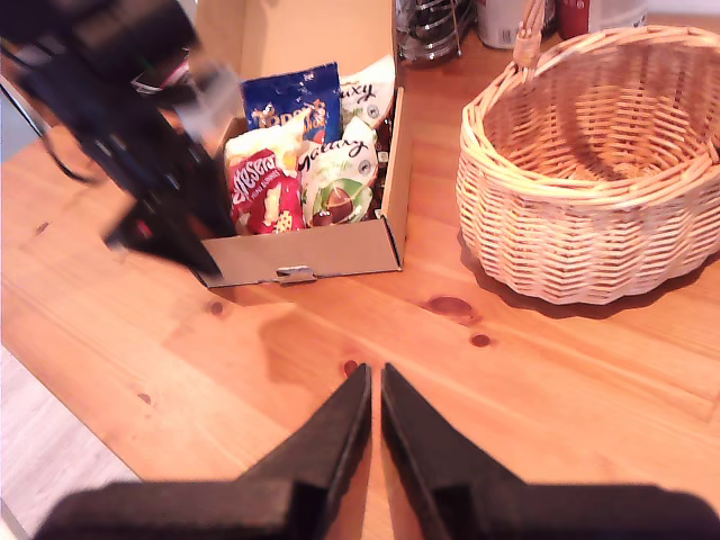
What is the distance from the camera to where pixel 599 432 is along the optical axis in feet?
1.07

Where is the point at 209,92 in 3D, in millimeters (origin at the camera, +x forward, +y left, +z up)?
(353, 109, 124)

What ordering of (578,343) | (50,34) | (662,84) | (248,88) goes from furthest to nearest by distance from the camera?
(248,88), (662,84), (578,343), (50,34)

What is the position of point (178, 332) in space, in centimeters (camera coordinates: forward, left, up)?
(48.2, 17.9, -5.6)

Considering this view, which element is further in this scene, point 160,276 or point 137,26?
point 160,276

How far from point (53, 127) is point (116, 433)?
2.243 ft

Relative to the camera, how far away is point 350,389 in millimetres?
113

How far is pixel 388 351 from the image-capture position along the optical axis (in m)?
0.41

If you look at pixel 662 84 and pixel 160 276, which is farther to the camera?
pixel 160 276

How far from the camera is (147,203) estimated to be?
0.38m

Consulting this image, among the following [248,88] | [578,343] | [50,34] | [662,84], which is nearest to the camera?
[50,34]

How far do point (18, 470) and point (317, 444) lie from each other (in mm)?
1615

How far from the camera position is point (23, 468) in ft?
4.38

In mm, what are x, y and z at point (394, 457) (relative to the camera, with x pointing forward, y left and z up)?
(102, -5, -37)

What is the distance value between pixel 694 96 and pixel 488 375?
0.27 m

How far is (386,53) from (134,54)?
29.2 cm

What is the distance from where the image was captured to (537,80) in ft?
1.34

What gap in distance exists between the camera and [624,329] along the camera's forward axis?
36.6 cm

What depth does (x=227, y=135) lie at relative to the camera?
55.5cm

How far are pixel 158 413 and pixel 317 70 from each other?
1.152 ft

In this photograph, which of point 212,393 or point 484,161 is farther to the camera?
point 212,393

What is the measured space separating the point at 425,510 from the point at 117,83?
36.1cm

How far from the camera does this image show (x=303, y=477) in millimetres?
78
